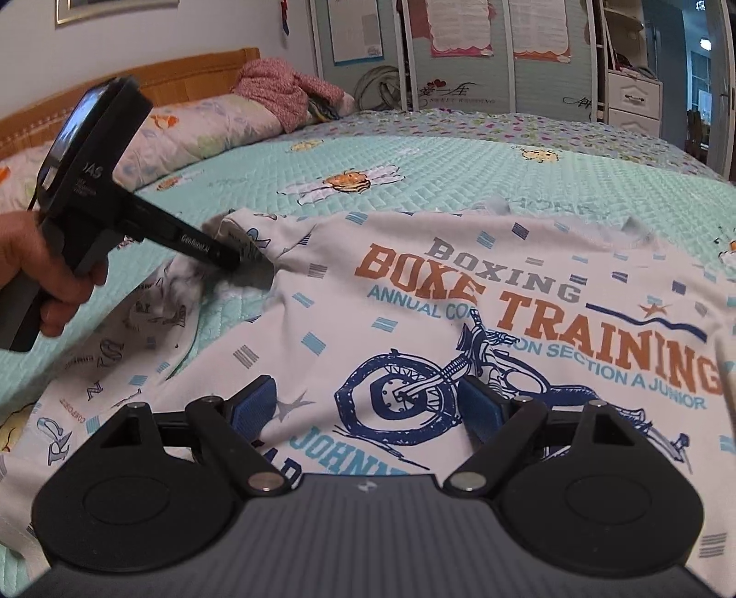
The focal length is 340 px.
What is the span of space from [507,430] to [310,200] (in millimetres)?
388

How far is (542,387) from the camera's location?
13.9cm

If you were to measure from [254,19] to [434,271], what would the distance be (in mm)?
2368

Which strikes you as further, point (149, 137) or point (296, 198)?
point (149, 137)

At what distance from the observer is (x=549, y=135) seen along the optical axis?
756 millimetres

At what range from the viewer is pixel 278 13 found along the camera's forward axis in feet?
5.53

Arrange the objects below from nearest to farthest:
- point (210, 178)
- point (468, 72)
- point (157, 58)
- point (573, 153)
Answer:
1. point (573, 153)
2. point (210, 178)
3. point (157, 58)
4. point (468, 72)

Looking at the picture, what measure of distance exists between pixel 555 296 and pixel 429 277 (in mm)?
81

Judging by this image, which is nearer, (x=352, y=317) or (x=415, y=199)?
(x=352, y=317)

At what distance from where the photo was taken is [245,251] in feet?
0.81

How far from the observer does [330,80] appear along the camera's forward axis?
88.82 inches

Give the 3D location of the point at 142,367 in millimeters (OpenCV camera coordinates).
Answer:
(-143, 42, 180)

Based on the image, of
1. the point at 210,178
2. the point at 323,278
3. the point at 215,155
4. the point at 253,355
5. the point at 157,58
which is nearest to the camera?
the point at 253,355

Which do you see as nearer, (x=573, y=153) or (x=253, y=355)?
(x=253, y=355)

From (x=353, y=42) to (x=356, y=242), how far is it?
255.4cm

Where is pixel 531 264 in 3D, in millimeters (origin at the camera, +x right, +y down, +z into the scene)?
(114, -25, 224)

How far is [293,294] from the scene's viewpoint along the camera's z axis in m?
0.21

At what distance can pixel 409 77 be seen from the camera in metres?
2.00

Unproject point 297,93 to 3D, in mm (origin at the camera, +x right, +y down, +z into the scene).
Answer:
(-300, -861, 1218)

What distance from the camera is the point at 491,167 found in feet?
1.60

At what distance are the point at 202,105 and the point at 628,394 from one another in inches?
52.71

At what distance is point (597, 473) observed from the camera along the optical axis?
0.163 ft

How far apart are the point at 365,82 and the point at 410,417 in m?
2.61
